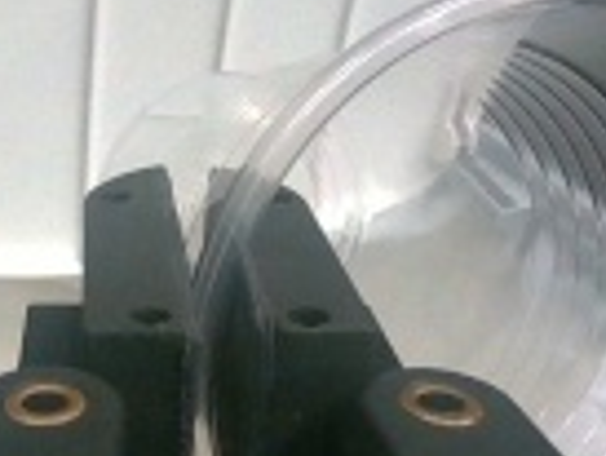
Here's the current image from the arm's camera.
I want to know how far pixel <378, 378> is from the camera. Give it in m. That's 0.077 meters.
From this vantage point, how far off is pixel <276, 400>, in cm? Estimated at 8.1 centimeters.
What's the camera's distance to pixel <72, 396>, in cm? That's 7.2 centimeters.
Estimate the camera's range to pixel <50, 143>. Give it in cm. Close to 21.8 centimeters.
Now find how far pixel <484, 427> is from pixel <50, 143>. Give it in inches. Roughly 6.5 inches.
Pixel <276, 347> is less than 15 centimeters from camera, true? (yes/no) yes
